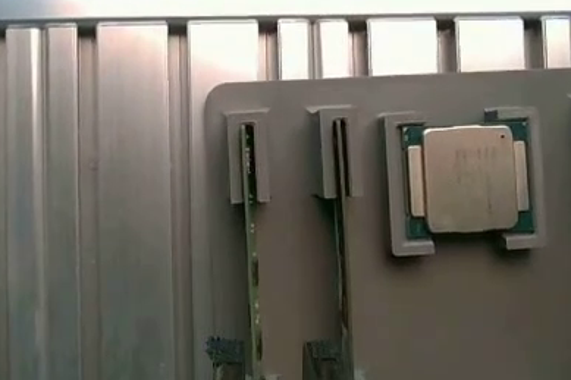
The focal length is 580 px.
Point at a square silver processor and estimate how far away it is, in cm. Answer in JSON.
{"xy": [471, 197], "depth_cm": 23.4}
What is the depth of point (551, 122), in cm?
25.1
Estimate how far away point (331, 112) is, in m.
0.226
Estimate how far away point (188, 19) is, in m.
0.257
